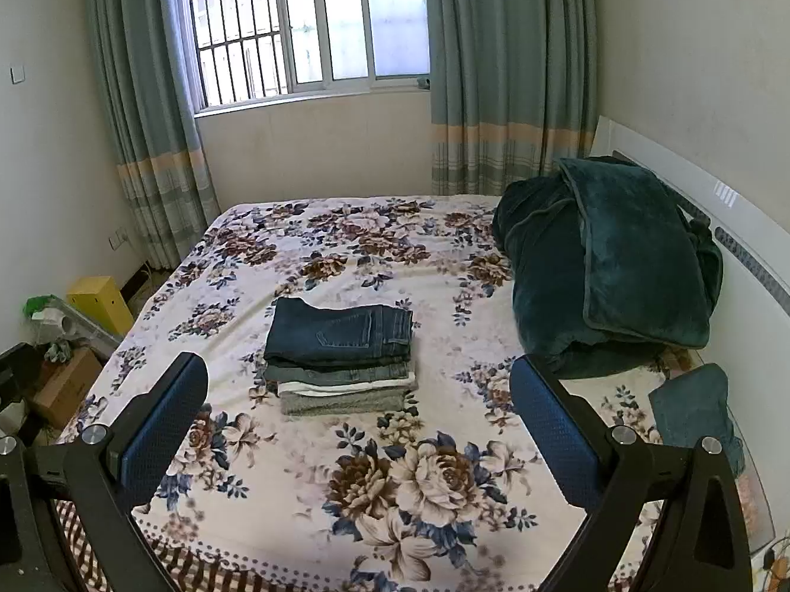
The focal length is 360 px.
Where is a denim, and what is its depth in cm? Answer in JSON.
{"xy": [305, 336], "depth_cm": 87.8}
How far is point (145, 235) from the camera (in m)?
2.261
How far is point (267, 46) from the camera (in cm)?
197.0
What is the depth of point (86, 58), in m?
1.563
